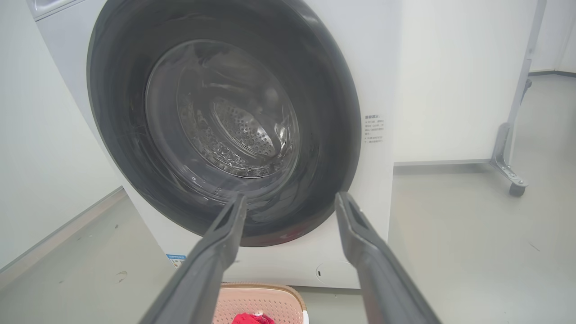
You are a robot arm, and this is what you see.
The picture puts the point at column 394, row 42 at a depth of 0.280 meters.
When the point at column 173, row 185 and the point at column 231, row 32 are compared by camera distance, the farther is the point at column 173, row 185.
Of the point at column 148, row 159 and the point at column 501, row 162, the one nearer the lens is the point at column 148, row 159.
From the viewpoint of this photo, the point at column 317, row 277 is 0.589 meters away.
